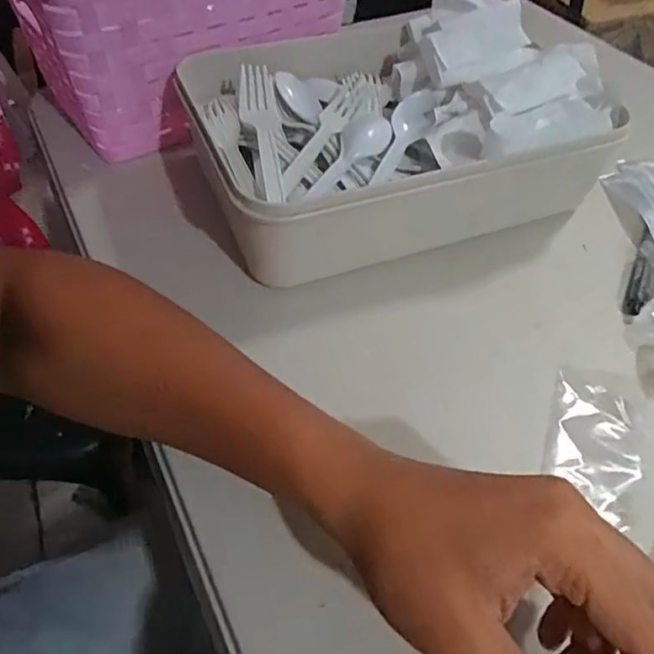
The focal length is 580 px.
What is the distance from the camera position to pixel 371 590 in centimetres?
21.4

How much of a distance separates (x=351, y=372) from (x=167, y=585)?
8.79 inches

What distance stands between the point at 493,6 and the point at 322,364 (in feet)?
1.044

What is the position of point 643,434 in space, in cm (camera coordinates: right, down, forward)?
(17.4, 5.9, 31.8)

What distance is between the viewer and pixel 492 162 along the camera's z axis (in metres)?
0.350

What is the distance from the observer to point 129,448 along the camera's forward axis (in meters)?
0.636

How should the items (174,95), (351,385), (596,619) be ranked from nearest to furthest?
(596,619) → (351,385) → (174,95)

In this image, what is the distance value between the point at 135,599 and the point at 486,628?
1.025ft

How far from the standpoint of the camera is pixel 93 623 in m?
0.406

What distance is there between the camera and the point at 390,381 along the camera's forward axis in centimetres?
33.5

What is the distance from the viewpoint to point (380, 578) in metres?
0.210

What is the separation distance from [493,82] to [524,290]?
15.1 cm

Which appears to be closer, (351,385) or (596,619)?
(596,619)

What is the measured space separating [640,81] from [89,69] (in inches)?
18.31

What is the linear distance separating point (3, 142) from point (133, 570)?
402 mm

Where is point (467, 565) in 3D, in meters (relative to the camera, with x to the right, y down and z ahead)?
(0.046, 0.077, 0.190)

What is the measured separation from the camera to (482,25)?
1.396ft

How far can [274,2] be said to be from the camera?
42.3 centimetres

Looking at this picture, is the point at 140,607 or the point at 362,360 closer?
the point at 362,360

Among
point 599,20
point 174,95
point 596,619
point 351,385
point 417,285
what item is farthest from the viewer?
point 599,20

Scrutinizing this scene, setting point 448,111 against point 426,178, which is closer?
point 426,178

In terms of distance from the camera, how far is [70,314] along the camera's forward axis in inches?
11.57

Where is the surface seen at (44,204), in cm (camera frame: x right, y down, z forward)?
(-29.2, -12.6, 58.8)
